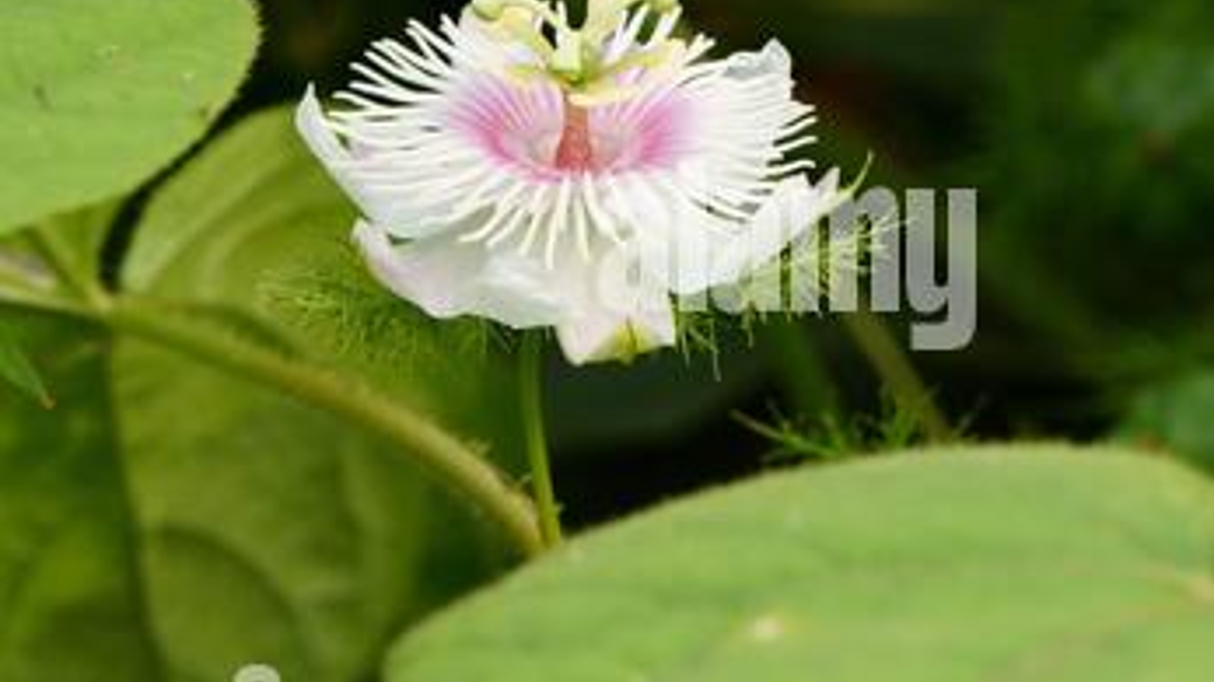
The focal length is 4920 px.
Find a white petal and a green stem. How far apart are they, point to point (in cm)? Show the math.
White petal: pixel (463, 278), depth ≈ 39.5 cm
Green stem: pixel (337, 403), depth ≈ 43.6 cm
Gap across the image ≈ 1.8 cm
Depth gap = 43.6 − 39.5 = 4.1 cm
Total distance = √(gap across the image² + depth gap²) = √(1.8² + 4.1²) = 4.5 cm
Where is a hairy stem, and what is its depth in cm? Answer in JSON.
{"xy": [537, 435], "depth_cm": 40.0}
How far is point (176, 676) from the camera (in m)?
0.487
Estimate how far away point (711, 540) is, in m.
0.347
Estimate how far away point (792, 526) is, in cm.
34.7
